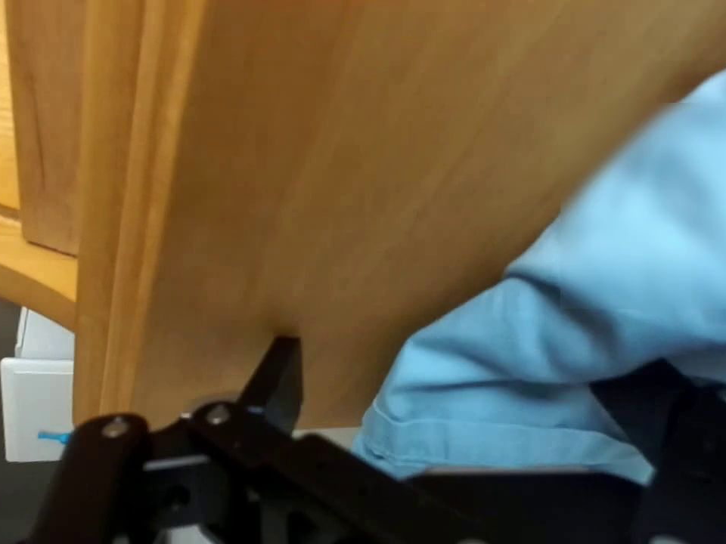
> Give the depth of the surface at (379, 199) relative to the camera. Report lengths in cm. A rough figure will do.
The surface at (379, 199) has a depth from the camera of 12 cm.
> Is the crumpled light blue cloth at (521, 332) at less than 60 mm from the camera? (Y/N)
N
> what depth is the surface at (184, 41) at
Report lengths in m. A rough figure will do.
Looking through the camera, the surface at (184, 41) is about 0.08 m away.
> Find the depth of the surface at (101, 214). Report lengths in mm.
The camera sees the surface at (101, 214) at a depth of 114 mm.
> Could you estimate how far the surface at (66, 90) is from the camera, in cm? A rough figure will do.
Seen from the camera, the surface at (66, 90) lies at a depth of 13 cm.
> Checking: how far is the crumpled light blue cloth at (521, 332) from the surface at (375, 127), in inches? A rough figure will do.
The 3D distance between the crumpled light blue cloth at (521, 332) and the surface at (375, 127) comes to 2 in.
